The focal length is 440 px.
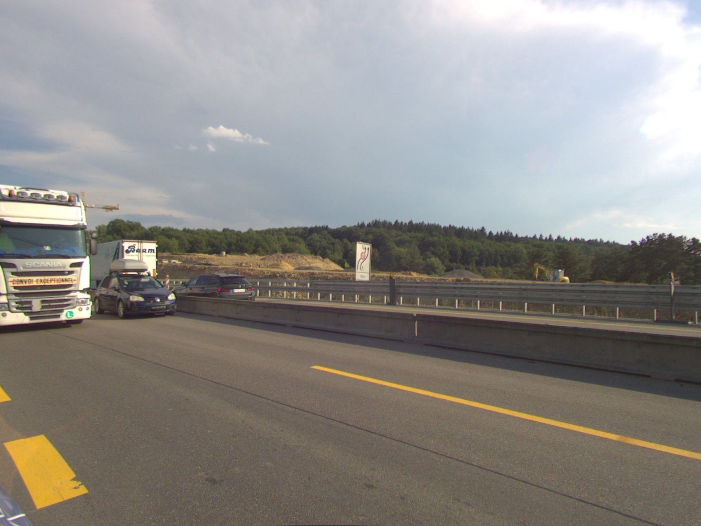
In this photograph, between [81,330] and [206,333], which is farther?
[81,330]

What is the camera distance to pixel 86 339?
937cm

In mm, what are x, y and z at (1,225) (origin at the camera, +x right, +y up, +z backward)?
(-8798, 903, -10561)

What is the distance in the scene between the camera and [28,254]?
36.2 feet

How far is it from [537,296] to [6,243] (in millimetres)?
17141

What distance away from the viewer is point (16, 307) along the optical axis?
10656mm

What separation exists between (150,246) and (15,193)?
62.1ft

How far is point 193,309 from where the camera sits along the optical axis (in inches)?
604

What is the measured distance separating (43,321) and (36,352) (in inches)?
155

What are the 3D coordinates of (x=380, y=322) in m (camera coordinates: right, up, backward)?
(0.65, -1.27, -9.58)

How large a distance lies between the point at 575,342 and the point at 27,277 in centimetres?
1243

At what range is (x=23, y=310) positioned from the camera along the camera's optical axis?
10764 mm

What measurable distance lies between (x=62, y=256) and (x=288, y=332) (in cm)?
670

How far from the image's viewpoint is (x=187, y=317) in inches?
585

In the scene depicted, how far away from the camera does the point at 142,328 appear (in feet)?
38.2

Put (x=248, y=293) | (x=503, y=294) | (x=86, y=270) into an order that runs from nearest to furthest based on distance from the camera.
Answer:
(x=86, y=270) < (x=248, y=293) < (x=503, y=294)

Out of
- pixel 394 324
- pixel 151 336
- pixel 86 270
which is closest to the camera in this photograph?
pixel 394 324

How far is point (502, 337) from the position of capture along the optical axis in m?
7.64

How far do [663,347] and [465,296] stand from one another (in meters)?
12.5

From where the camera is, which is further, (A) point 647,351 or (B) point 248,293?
(B) point 248,293

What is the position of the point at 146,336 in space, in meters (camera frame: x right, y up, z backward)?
(-4.77, -1.68, -9.94)

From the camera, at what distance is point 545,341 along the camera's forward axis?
720cm
